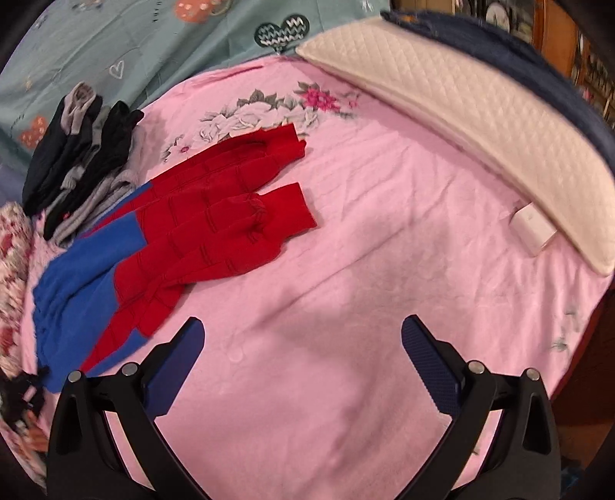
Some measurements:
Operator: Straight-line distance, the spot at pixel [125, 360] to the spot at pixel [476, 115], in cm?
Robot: 53.4 cm
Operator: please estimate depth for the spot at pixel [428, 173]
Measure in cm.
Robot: 25.6 cm
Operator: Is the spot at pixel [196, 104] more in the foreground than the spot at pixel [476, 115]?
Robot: nope
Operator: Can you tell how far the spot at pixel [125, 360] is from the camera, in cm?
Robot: 19.3 cm
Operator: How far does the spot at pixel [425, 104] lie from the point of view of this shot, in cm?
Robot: 25.9 cm
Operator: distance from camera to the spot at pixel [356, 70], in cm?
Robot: 31.7 cm
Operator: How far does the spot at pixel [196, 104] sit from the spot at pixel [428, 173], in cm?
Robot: 45.9 cm
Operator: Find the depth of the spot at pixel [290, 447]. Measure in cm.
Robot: 13.3 cm
